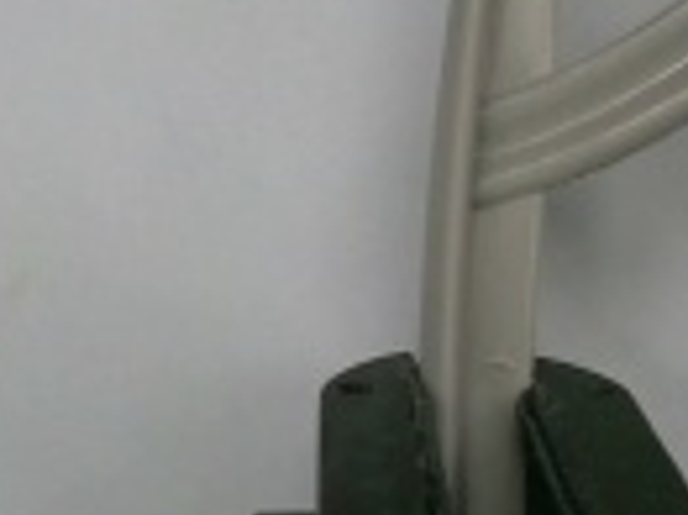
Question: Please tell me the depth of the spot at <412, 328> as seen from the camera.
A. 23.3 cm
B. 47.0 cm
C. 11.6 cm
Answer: C.

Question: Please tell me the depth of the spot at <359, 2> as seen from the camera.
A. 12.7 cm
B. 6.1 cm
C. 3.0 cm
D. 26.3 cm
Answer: A.

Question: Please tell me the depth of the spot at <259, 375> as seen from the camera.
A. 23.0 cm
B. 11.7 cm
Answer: B.

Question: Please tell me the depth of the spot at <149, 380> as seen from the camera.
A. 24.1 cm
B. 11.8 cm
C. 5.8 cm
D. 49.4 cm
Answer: B.

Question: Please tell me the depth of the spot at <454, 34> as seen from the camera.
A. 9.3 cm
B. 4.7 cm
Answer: A.

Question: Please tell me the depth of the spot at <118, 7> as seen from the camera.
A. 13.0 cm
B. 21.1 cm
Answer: A.

